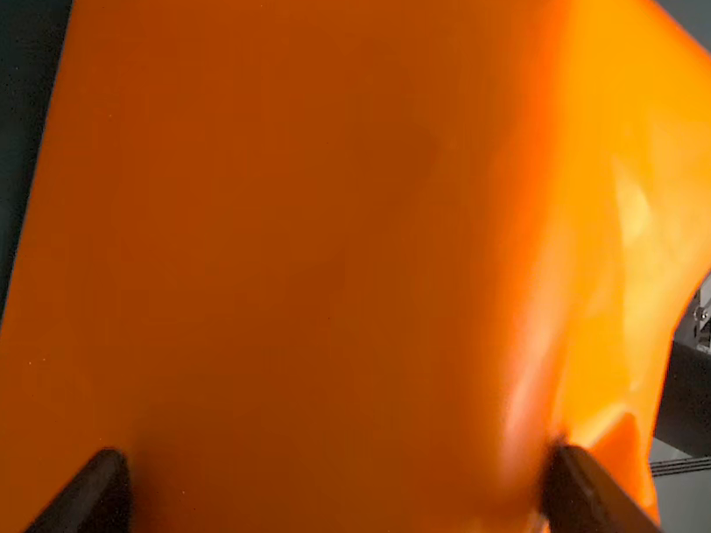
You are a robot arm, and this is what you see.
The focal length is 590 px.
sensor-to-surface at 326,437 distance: 3.3 in
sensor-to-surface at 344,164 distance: 3.4 in
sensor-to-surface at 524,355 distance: 3.0 in
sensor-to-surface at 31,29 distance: 5.6 in
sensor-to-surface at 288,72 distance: 3.6 in
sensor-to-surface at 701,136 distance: 3.8 in
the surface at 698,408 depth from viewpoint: 15.0 in
